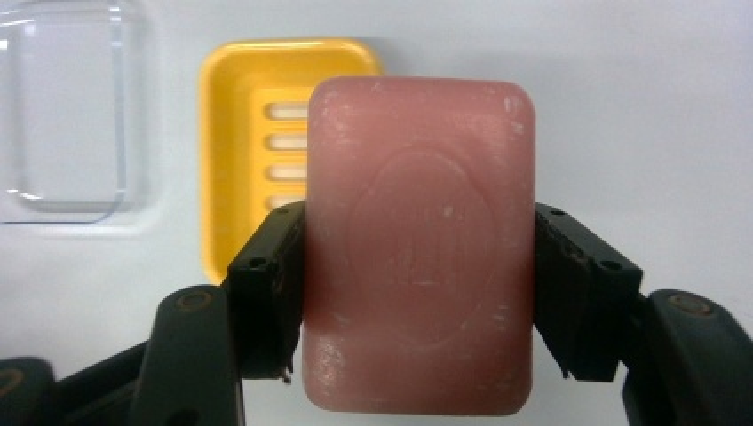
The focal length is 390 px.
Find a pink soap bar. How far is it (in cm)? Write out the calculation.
Location: (420, 306)
Edges: (307, 243), (532, 248)
Span in the image = √((532 - 307)² + (248 - 243)²) = 225 px
Actual span ≈ 5.0 cm
Depth = focal length × actual span / span in the image = 390 × 5.0 / 225 = 8.7 cm
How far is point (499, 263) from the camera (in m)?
0.084
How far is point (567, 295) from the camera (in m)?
0.075
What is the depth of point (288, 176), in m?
0.219
